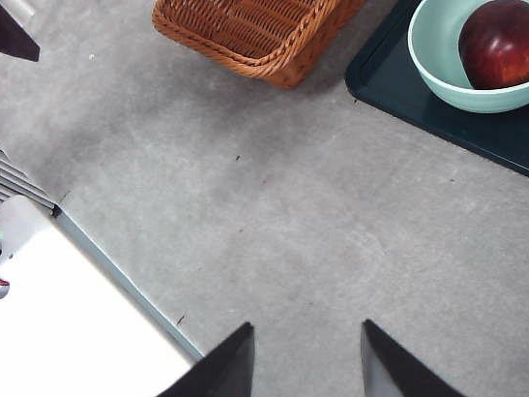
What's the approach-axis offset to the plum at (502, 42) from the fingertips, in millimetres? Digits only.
221

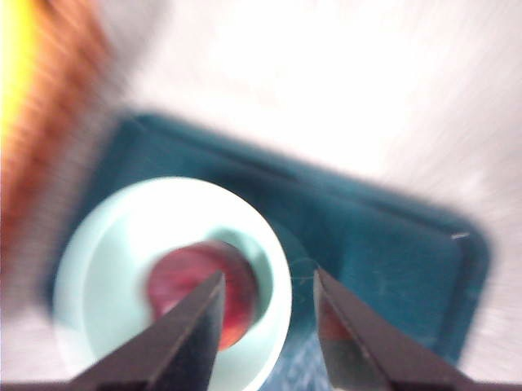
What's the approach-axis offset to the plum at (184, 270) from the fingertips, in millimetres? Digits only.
59

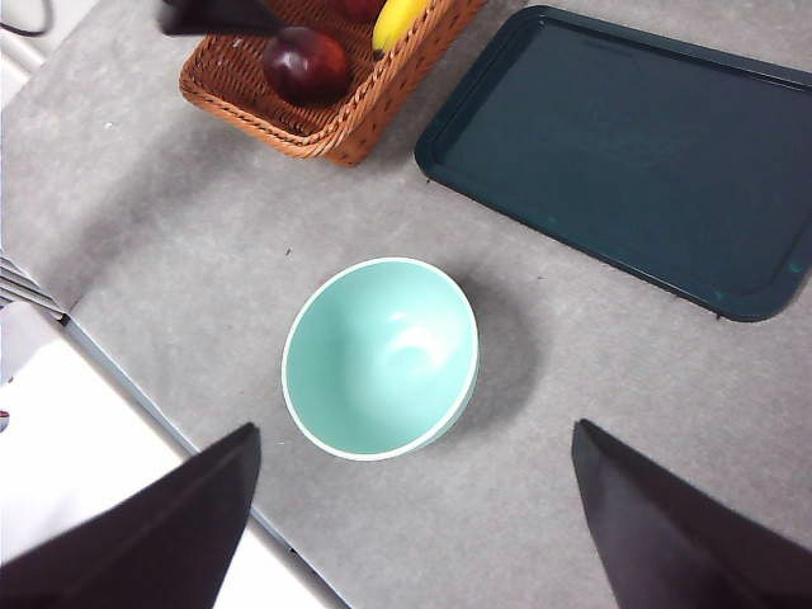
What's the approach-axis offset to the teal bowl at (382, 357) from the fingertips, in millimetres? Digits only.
237

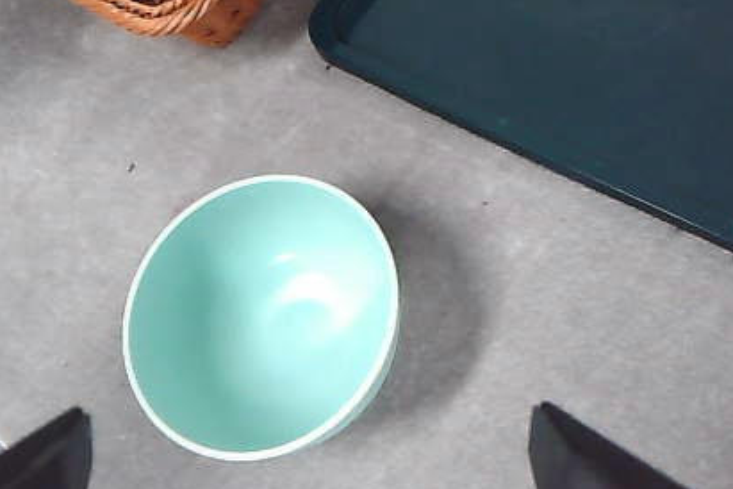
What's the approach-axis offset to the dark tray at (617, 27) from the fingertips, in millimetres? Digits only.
279

